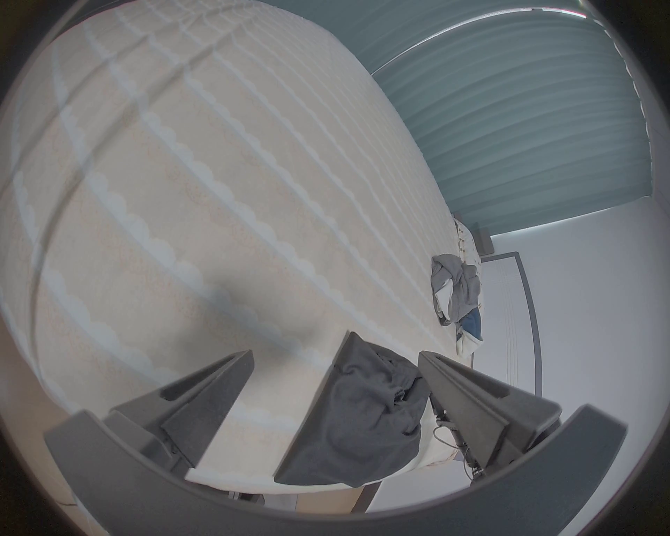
<question>So how far away from us is the spot at 212,324 in this picture? In cm, please.</question>
<answer>12.4 cm</answer>
<question>Which is farther away in this picture, the spot at 355,190 or the spot at 220,231?</question>
<answer>the spot at 355,190</answer>
<question>Can you tell if the spot at 343,332 is more than 40 cm away from the camera? (Y/N)</question>
<answer>N</answer>
<question>depth of the spot at 232,186
In cm, please.</question>
<answer>15.3 cm</answer>
<question>The spot at 434,146 — depth? In cm, please.</question>
<answer>109.9 cm</answer>
<question>The spot at 470,206: less than 70 cm from camera? (Y/N)</question>
<answer>N</answer>
